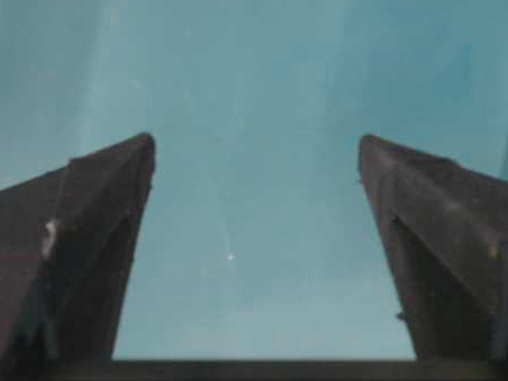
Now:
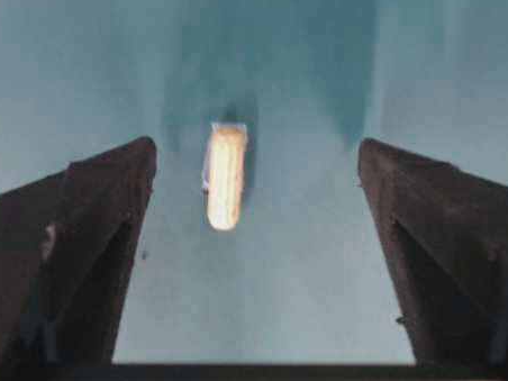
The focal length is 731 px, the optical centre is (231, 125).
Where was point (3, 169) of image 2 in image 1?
out of view
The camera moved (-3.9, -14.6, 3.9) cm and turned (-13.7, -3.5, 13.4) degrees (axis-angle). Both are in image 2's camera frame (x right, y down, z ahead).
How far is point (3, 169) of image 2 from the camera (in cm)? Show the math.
Match in image 1: out of view, so can't triangulate
Depth by eye ≈ 16.0 cm
